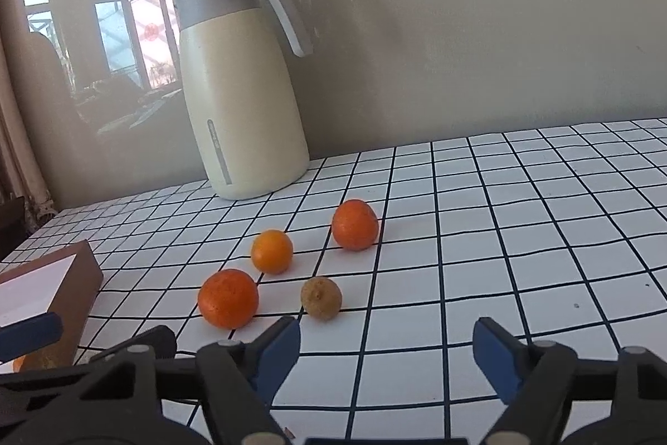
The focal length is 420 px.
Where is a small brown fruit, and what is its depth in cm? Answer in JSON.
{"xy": [321, 296], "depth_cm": 24.6}
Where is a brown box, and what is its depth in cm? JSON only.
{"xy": [35, 288], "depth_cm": 32.3}
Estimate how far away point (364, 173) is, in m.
0.466
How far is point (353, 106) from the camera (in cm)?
53.8
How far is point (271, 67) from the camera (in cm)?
42.5
